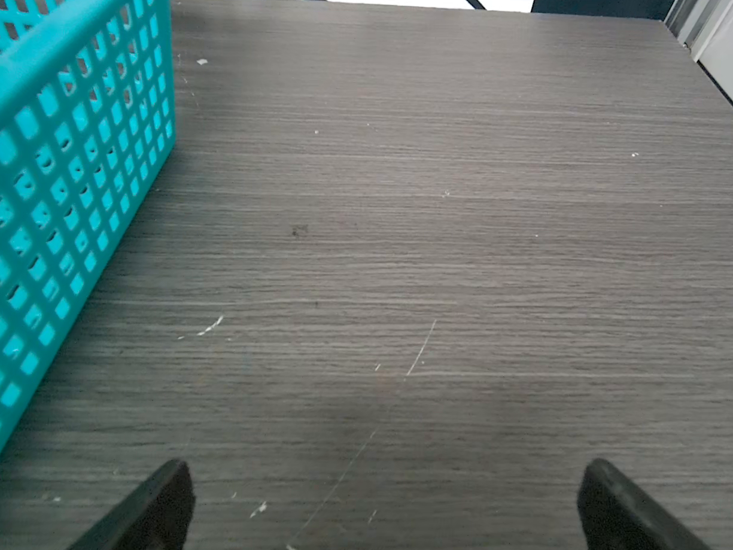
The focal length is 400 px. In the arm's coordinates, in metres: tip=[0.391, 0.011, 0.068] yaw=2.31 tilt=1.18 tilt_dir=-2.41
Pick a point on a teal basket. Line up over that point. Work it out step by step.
Teal basket: pixel (9, 91)
Spot straight below the gripper: (399, 521)
Offset right in the picture ≈ -0.100 m
Offset up in the picture ≈ 0.068 m
Picture right, in the arm's axes = (cos(yaw), sin(yaw)) = (cos(2.31), sin(2.31)) = (-0.674, 0.739)
Picture up, in the arm's axes = (-sin(yaw), cos(yaw)) = (-0.739, -0.674)
Move = offset right · picture right + offset up · picture up = -0.100 · (-0.674, 0.739) + 0.068 · (-0.739, -0.674) = (0.017, -0.120) m
Goal = tip + move = (0.391, 0.011) + (0.017, -0.120) = (0.408, -0.109) m
Length of the move = √(0.017² + (-0.120)²) = 0.121 m
Already lined up (within 0.02 m)? 0.121 ≥ 0.02, so no
